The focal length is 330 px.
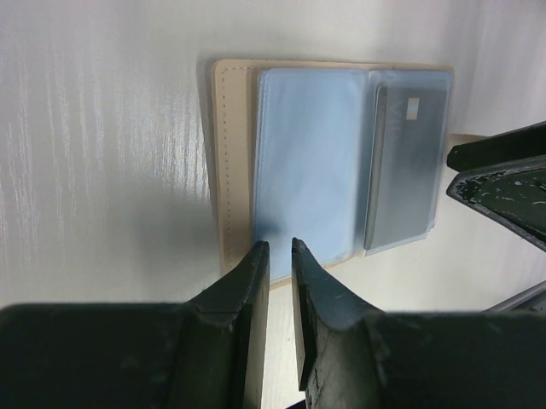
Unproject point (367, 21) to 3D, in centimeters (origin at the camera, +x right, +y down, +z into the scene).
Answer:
(4.2, -8.6, 15.5)

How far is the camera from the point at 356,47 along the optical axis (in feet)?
0.510

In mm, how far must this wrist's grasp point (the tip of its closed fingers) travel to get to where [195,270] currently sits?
37

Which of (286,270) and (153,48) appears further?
(286,270)

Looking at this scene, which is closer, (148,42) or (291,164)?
(148,42)

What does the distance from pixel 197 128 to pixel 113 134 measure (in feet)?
0.095

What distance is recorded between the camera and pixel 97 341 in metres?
0.032

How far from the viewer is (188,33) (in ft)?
0.369

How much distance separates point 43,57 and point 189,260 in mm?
83

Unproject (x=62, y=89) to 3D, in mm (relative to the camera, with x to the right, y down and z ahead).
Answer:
(-63, -34, 97)

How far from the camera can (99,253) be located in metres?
0.115

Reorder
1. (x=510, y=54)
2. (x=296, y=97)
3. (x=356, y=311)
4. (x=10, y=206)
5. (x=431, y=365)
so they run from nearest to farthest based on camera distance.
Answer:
(x=431, y=365)
(x=356, y=311)
(x=10, y=206)
(x=296, y=97)
(x=510, y=54)

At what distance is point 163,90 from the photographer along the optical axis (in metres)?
0.113

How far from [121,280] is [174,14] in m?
0.094

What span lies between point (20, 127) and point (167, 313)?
0.303ft

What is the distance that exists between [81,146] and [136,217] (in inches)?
1.17

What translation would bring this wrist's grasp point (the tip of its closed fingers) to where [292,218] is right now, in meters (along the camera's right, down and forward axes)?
(0.006, -0.013, 0.005)

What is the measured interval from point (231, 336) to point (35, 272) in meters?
0.092

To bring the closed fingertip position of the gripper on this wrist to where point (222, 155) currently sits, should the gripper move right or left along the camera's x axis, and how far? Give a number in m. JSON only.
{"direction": "left", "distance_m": 0.022}

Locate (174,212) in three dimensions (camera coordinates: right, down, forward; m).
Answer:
(-0.039, 0.003, 0.127)

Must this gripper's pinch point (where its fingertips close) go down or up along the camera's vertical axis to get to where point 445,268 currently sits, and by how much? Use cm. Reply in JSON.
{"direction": "down", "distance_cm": 3.3}

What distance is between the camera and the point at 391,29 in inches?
6.49

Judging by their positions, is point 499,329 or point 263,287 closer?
point 499,329

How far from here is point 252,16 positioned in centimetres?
12.3

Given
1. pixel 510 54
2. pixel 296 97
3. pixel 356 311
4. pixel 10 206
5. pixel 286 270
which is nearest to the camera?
pixel 356 311

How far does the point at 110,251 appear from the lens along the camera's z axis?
0.117 metres

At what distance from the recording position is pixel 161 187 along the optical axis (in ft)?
0.398
